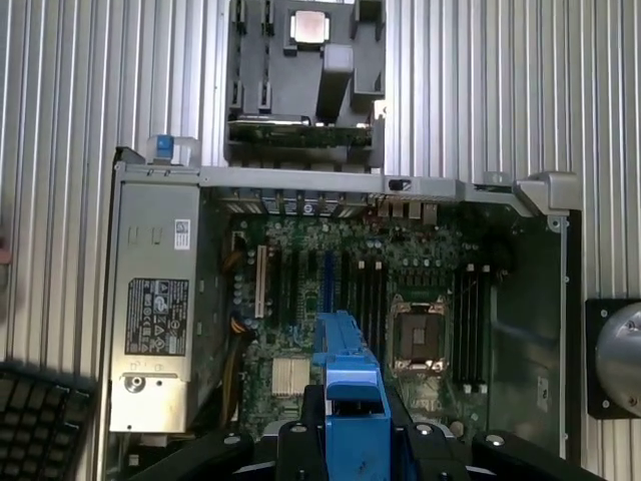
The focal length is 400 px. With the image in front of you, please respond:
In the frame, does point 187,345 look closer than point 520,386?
Yes

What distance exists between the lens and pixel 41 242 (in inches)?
19.21

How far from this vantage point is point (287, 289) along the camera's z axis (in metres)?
0.483

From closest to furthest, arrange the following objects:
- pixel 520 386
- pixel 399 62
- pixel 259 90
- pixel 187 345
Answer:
pixel 187 345
pixel 520 386
pixel 259 90
pixel 399 62

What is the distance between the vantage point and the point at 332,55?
0.371 m

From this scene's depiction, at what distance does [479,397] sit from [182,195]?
423 millimetres

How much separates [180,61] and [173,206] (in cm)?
27.2

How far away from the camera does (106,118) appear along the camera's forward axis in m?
0.496

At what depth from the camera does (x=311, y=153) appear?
504 millimetres

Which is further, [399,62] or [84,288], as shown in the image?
[399,62]

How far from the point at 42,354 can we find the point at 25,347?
0.86 inches

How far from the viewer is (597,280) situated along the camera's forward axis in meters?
0.530

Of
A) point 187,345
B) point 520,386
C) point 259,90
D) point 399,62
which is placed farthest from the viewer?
point 399,62

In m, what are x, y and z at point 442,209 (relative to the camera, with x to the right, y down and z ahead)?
(0.151, -0.043, 0.487)

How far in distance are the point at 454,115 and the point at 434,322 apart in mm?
274

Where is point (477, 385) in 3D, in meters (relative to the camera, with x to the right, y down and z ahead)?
(0.193, 0.172, 0.480)

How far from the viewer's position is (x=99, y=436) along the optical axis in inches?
12.61

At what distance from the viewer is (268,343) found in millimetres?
479

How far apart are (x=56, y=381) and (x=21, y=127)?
1.053 ft

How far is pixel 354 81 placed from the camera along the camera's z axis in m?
0.483

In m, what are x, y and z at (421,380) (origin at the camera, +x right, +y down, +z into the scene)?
(0.126, 0.168, 0.487)

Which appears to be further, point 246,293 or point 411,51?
point 411,51

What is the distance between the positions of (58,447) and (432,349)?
453mm
